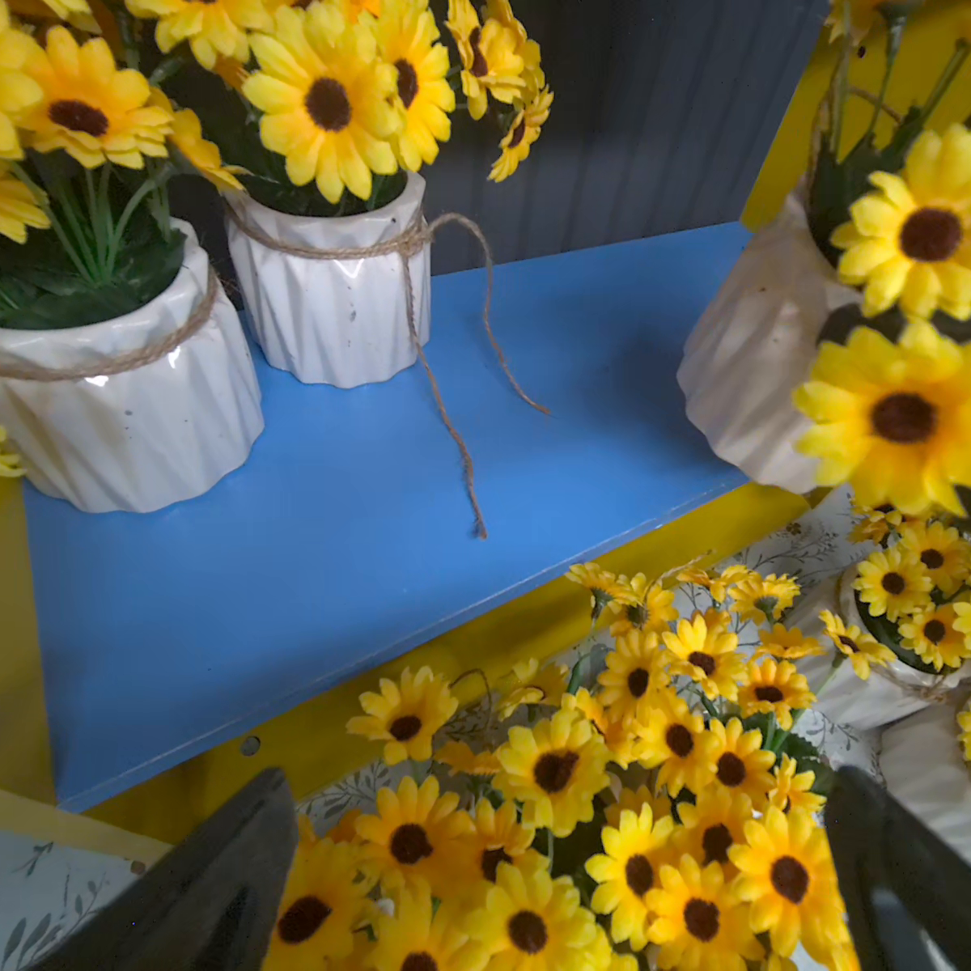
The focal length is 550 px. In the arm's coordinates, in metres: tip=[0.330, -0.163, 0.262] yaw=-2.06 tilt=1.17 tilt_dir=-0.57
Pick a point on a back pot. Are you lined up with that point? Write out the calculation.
Back pot: at (337, 294)
Where the gripper would land if it went straight down: (504, 862)
Gap right in the picture ≈ -0.090 m
Gap up in the picture ≈ 0.190 m
Picture right, in the arm's axes = (cos(yaw), sin(yaw)) = (cos(-2.06), sin(-2.06)) = (-0.470, -0.883)
Picture up, in the arm's axes = (-sin(yaw), cos(yaw)) = (0.883, -0.470)
Move = gap right × picture right + gap up × picture up = -0.090 × (-0.470, -0.883) + 0.190 × (0.883, -0.470) = (0.210, -0.010) m
Target = tip + move = (0.330, -0.163) + (0.210, -0.010) = (0.540, -0.173) m
Distance to move = √(0.210² + (-0.010)²) = 0.210 m
Lined up (within 0.02 m)? 0.210 ≥ 0.02, so no
